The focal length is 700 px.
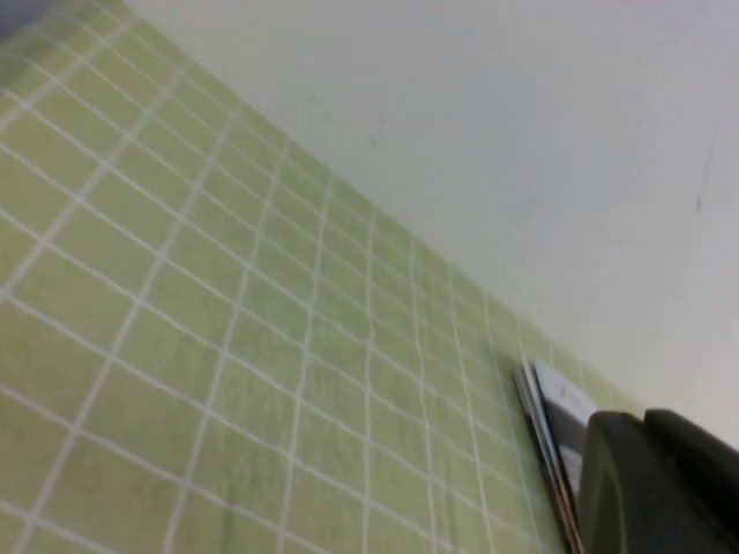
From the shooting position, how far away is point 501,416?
1.744 ft

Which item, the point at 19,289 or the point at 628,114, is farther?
the point at 628,114

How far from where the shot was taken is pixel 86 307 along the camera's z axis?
11.87 inches

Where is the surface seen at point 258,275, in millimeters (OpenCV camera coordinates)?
(-63, -7, 413)

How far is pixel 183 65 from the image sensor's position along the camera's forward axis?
520 mm

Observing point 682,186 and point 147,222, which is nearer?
point 147,222

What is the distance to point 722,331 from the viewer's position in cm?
70.8

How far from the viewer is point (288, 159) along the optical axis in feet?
1.79

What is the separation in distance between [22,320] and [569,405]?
0.47m

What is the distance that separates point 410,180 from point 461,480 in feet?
0.89

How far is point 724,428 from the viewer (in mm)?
804

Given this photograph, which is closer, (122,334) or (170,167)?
(122,334)

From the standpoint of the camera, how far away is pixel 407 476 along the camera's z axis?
0.39 metres

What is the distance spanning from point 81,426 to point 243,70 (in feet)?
1.15

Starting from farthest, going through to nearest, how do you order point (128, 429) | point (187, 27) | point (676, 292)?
point (676, 292)
point (187, 27)
point (128, 429)

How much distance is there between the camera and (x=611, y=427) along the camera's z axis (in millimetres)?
99

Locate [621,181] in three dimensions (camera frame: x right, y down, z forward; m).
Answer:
(0.218, -0.090, 0.596)

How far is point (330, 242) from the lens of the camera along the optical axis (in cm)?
50.8

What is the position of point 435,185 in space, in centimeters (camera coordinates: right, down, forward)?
(6.1, -8.8, 60.1)

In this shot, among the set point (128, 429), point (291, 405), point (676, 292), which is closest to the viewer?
point (128, 429)

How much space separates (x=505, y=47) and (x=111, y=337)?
1.202ft

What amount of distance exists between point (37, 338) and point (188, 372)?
68mm

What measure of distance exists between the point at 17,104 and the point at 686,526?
0.38 m
